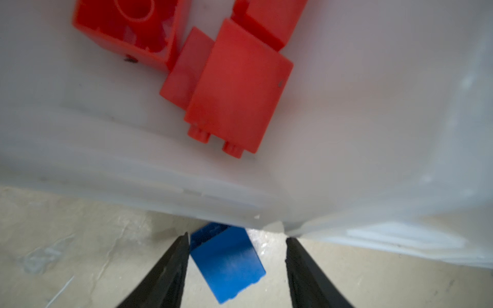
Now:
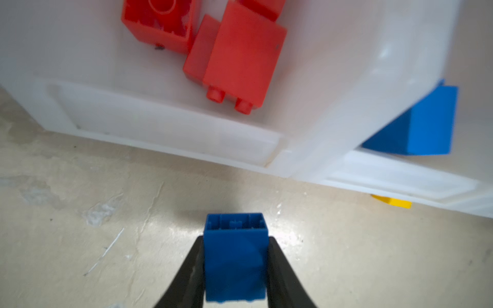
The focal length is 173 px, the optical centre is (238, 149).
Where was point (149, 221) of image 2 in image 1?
[108, 266]
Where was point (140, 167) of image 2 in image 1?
[99, 203]
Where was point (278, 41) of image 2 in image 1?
[282, 78]
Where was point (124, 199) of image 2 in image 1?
[76, 241]
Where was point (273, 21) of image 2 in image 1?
[277, 50]
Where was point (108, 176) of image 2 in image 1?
[55, 213]
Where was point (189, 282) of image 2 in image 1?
on the gripper
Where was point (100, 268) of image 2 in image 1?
out of view
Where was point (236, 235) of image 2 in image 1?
moved
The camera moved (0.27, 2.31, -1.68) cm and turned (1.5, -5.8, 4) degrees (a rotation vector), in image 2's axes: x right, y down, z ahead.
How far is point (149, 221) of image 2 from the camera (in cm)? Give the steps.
Match in image 1: (108, 266)
Lens distortion: small, but non-square pixels can throw off triangulation
Depth by eye ≈ 12.0 cm
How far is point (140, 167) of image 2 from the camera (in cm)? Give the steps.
Match in image 1: (99, 203)
Lens distortion: small
With the camera's turn undone = (99, 203) rotated by (-1.5, 5.8, -4) degrees = (129, 212)
Parallax in y = 212 − 167 = 45 px
Pixels from centre = 212 − 149 = 63 px
Depth = (focal length × move down − pixels from centre × move ahead) ÷ parallax = (173 × 2.31 − 63 × (-1.68)) ÷ 45 = (399.63 − (-105.84)) ÷ 45 = 505.47 ÷ 45 = 11.2 cm
